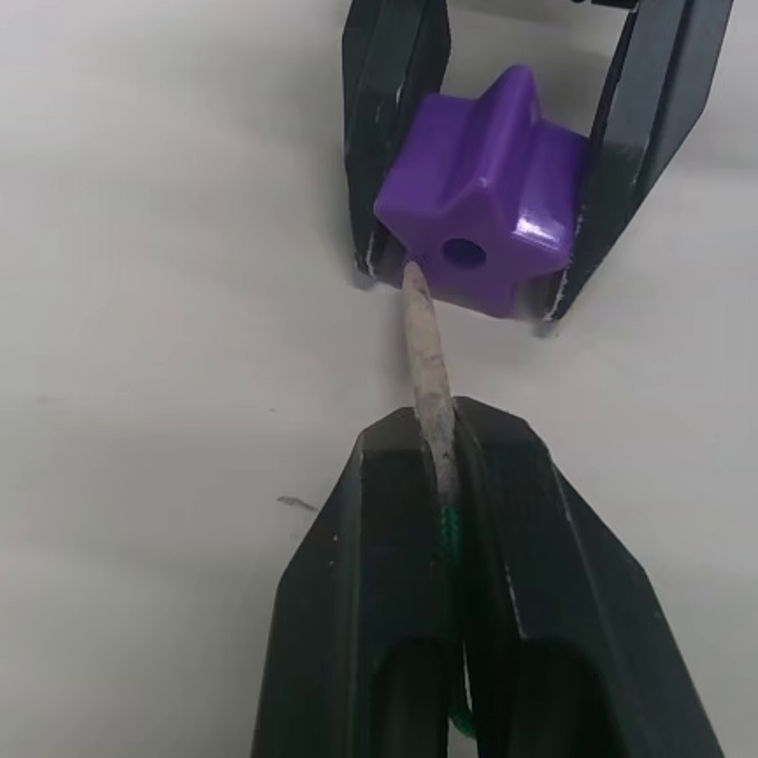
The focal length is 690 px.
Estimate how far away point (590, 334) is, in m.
0.127
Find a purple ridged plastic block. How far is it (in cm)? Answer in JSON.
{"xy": [476, 199], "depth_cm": 10.8}
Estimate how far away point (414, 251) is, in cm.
12.2
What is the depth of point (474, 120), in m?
0.117
